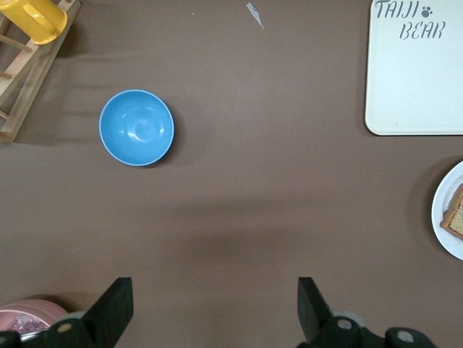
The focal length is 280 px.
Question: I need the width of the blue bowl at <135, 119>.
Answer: approx. 12.9 cm

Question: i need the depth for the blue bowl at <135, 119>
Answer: approx. 52.8 cm

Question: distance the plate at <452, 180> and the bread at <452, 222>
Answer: approx. 8.0 cm

